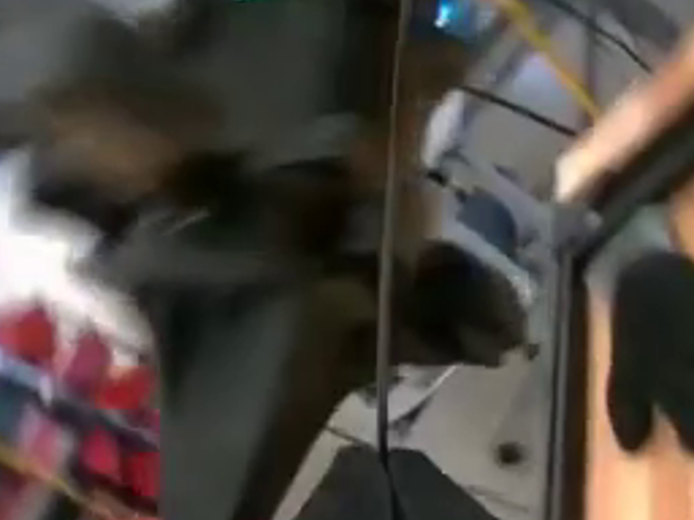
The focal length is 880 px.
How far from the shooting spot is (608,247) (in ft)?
2.15

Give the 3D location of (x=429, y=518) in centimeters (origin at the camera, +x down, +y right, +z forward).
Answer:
(2.5, 0.8, 8.2)

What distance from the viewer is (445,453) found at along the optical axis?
2.60 metres

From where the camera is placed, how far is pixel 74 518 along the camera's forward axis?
8.498 feet

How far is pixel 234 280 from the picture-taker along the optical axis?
0.20m

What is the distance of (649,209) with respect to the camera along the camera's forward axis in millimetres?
644

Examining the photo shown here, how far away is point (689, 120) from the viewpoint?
659mm

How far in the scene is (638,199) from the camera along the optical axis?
660 mm

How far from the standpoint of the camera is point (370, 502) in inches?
3.37

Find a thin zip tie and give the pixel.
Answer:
[391, 169]
